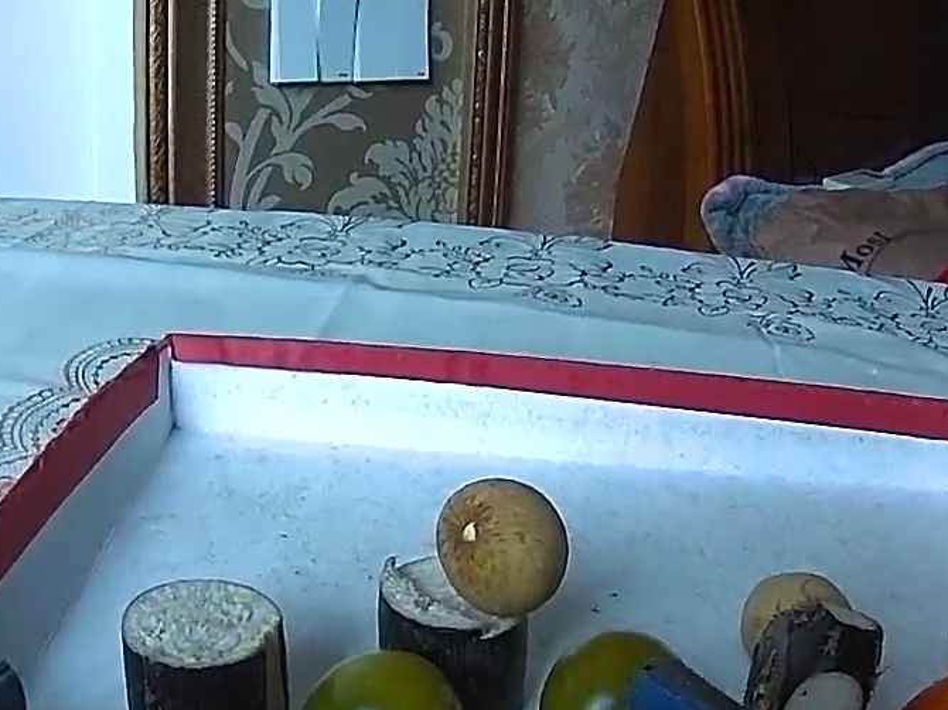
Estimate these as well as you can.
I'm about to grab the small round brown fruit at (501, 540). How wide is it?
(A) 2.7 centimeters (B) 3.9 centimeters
(A)
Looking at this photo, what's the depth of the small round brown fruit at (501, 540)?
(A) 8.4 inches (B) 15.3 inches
(A)
